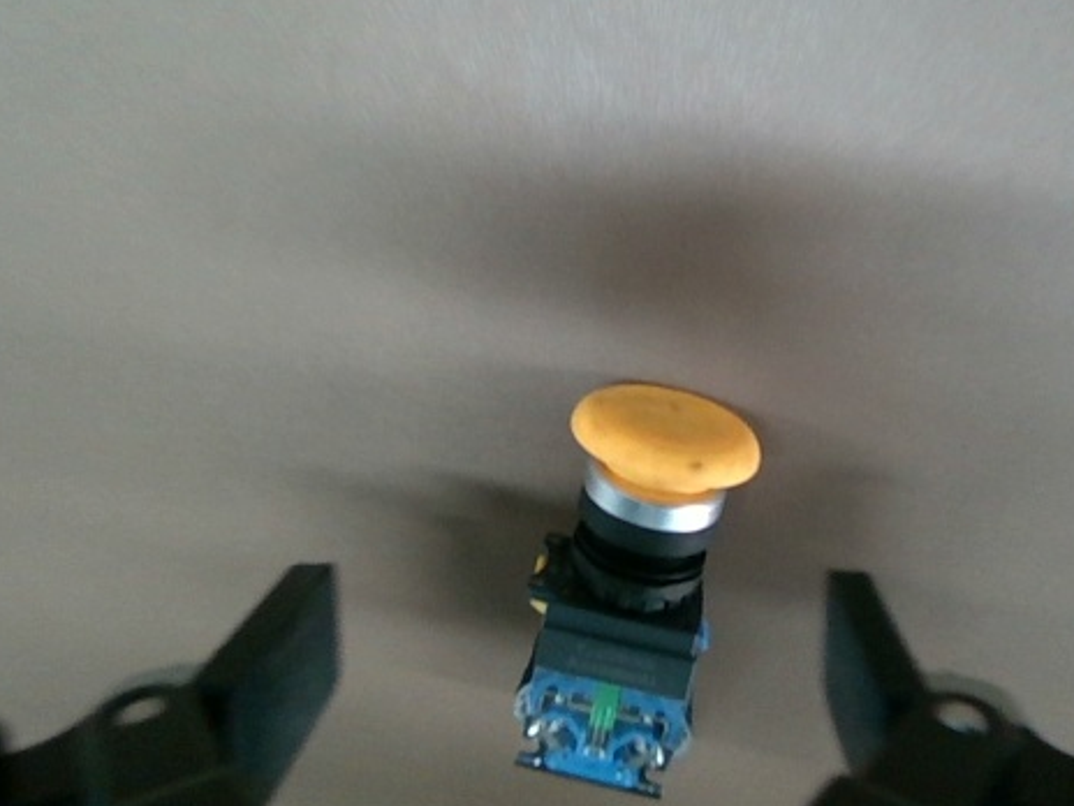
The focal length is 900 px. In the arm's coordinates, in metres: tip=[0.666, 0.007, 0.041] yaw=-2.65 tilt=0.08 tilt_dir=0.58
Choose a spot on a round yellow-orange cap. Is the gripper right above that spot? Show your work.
Round yellow-orange cap: at (665, 441)
Spot straight below the gripper: (601, 550)
Gap right in the image ~ 0.014 m
Gap up in the image ~ 0.023 m
Image right, in the arm's axes = (cos(yaw), sin(yaw)) = (cos(-2.65), sin(-2.65)) = (-0.882, -0.472)
Image up, in the arm's axes = (-sin(yaw), cos(yaw)) = (0.472, -0.882)
Move = gap right * image right + gap up * image up = 0.014 * (-0.882, -0.472) + 0.023 * (0.472, -0.882) = (-0.001, -0.027) m
Goal = tip + move = (0.666, 0.007) + (-0.001, -0.027) = (0.665, -0.020) m
Length of the move = sqrt((-0.001)**2 + (-0.027)**2) = 0.027 m
Lined up (within 0.02 m)? 0.027 >= 0.02, so no
